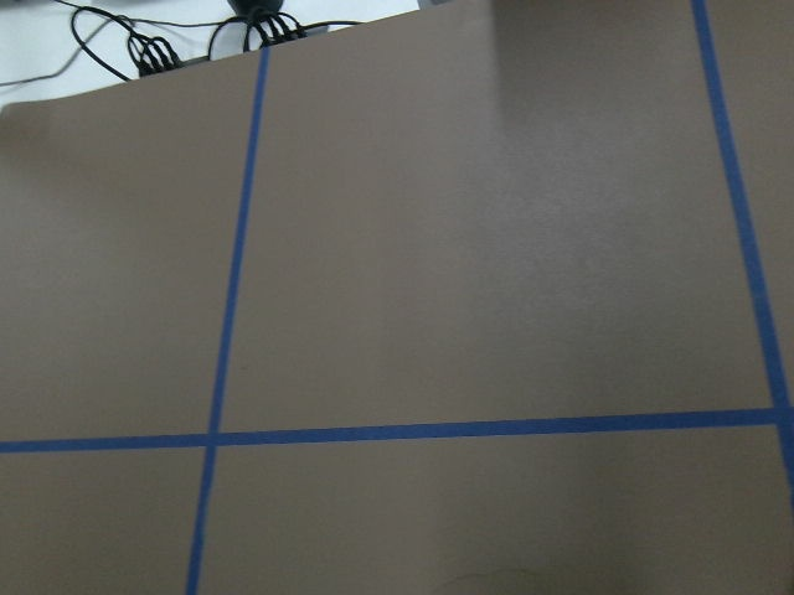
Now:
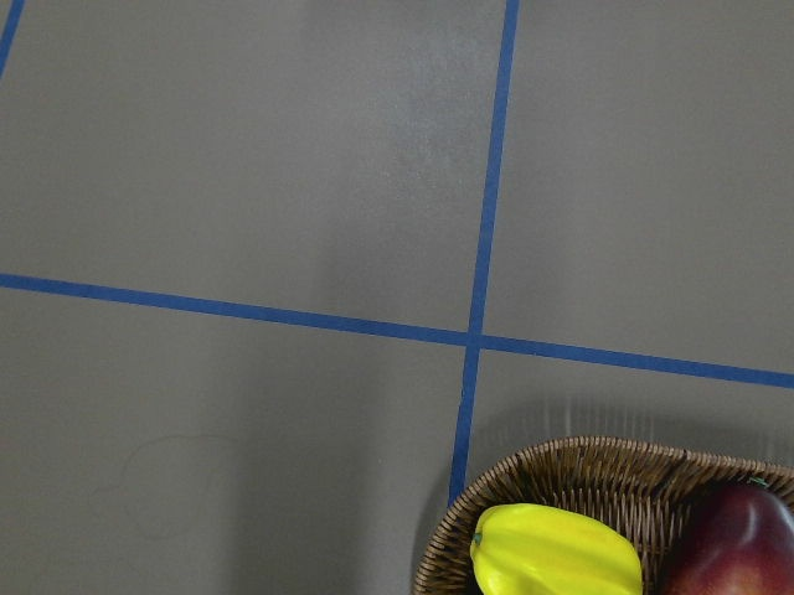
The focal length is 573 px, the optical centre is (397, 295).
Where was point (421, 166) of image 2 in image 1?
[660, 240]
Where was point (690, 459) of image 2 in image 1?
out of view
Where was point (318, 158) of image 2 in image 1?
[547, 257]
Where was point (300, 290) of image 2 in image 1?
[565, 394]
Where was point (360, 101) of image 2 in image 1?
[576, 192]
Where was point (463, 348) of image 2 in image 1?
[773, 427]
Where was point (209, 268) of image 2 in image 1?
[464, 388]
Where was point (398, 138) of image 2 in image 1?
[627, 218]
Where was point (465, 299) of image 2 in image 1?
[758, 371]
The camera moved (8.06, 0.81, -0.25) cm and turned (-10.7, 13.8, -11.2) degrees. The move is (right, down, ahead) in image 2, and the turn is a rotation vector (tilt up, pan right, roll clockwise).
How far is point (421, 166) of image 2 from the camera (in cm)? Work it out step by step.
In image 1: (660, 240)
Lens distortion: small
Corrected for the turn = (660, 240) rotated by (10.7, -13.8, 11.2) degrees = (527, 175)
Disparity in x = 527 − 421 = 106 px
Pixels from centre = 527 − 397 = 130 px
Depth = (focal length × move right − pixels from centre × move ahead) / disparity = (573 × 8.06 − 130 × (-0.25)) / 106 = (4618.38 − (-32.5)) / 106 = 4650.88 / 106 = 43.9 cm
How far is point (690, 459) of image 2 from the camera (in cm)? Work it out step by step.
In image 1: out of view, so can't triangulate
Estimated depth ≈ 35.5 cm
